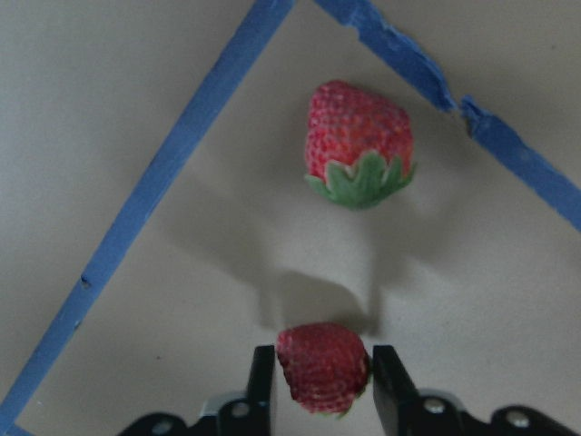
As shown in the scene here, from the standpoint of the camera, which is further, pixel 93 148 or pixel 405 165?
pixel 93 148

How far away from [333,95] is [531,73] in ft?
0.201

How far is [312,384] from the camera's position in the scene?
139mm

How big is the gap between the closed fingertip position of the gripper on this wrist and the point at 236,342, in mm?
37

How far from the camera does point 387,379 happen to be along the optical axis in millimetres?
133

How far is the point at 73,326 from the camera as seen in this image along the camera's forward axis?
0.176m

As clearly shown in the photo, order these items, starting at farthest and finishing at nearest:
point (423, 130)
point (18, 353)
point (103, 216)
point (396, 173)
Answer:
point (18, 353), point (103, 216), point (423, 130), point (396, 173)

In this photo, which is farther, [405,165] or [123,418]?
[123,418]

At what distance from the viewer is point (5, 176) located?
0.154m

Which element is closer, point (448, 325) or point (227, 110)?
point (227, 110)

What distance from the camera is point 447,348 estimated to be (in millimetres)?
163

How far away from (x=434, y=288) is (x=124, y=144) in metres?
0.121

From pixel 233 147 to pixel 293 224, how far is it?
0.034 m

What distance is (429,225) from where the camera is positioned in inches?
5.74

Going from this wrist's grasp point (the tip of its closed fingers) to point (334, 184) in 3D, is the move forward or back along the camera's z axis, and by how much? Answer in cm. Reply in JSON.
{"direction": "back", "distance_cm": 4.6}

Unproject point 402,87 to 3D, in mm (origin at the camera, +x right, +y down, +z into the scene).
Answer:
(34, -41, 130)

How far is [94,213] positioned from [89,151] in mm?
23

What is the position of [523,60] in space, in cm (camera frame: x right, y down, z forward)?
(6.9, -4.7, 12.5)

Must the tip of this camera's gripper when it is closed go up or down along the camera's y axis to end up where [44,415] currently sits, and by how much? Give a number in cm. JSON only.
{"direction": "down", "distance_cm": 3.4}

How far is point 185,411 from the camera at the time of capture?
0.614 feet

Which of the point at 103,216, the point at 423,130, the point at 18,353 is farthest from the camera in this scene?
the point at 18,353

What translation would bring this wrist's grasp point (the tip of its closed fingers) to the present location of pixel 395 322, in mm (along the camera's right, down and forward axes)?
(27, -18, 0)

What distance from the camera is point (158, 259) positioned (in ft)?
0.527

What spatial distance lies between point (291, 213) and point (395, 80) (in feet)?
0.181

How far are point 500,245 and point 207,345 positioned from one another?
0.118 m

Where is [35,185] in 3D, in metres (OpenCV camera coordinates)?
(-0.094, -0.012, 0.154)

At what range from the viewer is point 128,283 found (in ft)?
0.544
